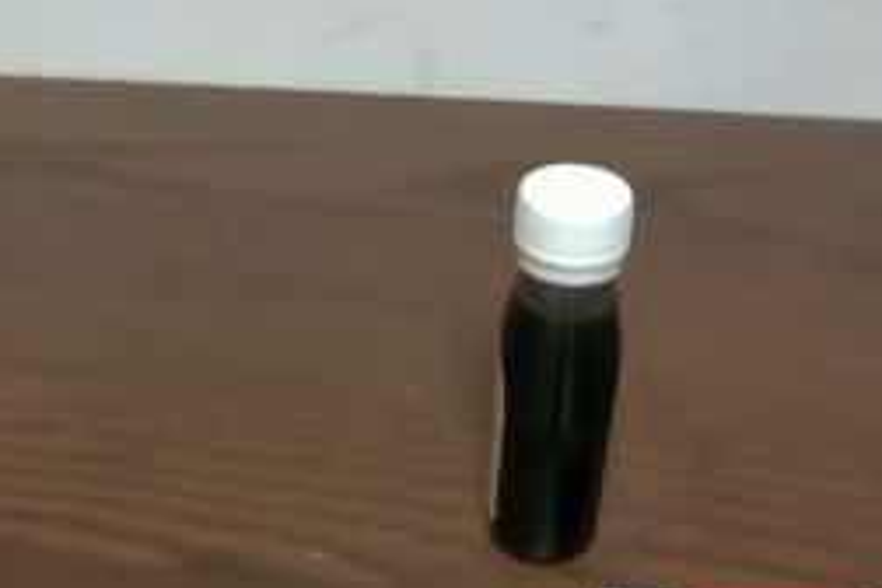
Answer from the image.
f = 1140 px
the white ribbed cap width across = 29 mm
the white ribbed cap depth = 288 mm
